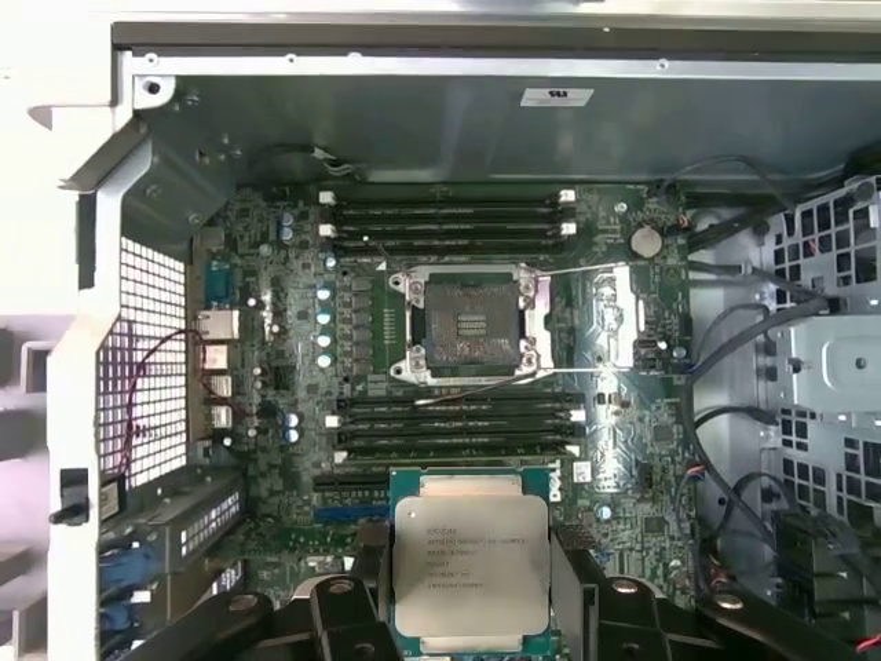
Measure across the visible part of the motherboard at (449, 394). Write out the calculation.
True size ~ 29.3 cm
Edges: (209, 394), (677, 394)
Size in pixels = 677 - 209 = 468 px
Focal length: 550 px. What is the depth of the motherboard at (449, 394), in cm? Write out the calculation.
Depth = focal length * true size / size in pixels = 550 * 29.3 / 468 = 34.4 cm
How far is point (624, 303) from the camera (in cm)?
35.0
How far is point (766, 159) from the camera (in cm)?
32.0
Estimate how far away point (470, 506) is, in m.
0.14
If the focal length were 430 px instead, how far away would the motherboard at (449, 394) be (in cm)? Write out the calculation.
Depth = focal length * true size / size in pixels = 430 * 29.3 / 468 = 26.9 cm
